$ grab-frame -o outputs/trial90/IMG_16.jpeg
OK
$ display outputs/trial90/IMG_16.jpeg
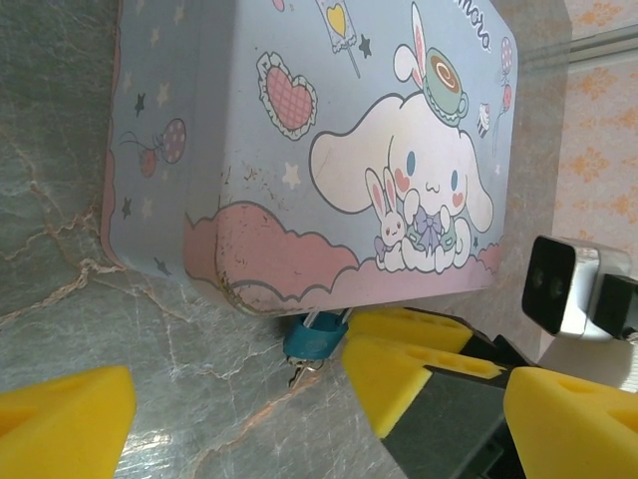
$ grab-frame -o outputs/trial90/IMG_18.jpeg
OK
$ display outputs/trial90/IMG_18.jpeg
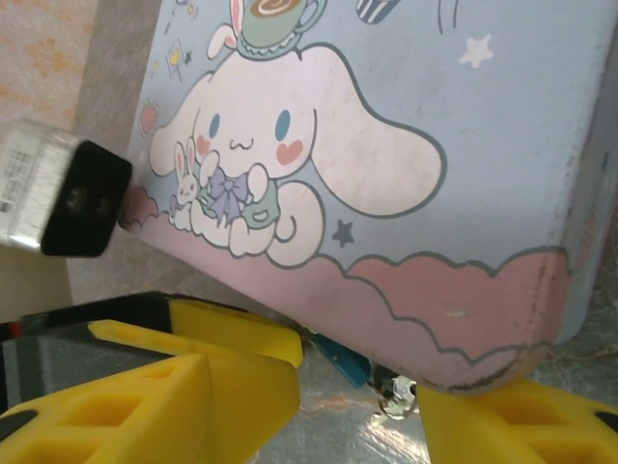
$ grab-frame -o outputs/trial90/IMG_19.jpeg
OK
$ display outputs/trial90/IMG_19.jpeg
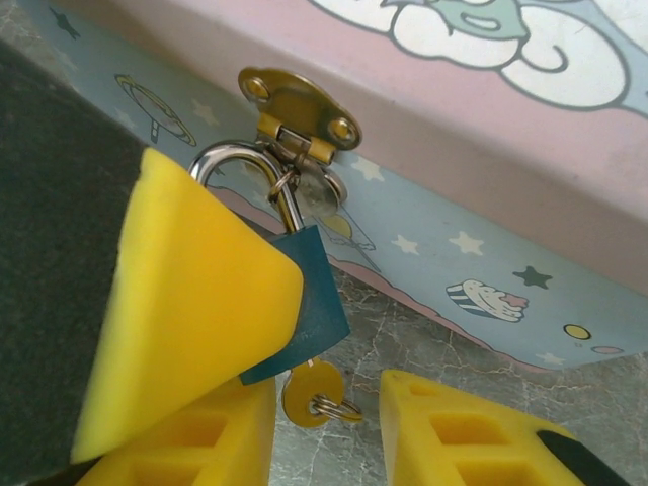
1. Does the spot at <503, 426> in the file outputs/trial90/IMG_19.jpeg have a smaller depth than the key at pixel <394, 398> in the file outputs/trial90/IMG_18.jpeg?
Yes
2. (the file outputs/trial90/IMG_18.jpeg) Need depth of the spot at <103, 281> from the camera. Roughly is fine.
365mm
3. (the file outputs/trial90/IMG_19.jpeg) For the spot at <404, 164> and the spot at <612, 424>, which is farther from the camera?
The spot at <612, 424>
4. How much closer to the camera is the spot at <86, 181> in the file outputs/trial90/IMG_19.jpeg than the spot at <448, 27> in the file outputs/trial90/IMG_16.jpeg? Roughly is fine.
99mm
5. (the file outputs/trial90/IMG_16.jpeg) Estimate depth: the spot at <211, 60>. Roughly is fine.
85mm
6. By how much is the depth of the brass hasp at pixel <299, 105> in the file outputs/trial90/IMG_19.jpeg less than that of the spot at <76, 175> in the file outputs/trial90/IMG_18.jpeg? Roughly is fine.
62mm
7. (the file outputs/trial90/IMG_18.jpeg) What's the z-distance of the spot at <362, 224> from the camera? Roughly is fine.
75mm
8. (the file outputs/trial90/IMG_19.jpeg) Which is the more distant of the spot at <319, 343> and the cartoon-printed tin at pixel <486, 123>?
The spot at <319, 343>
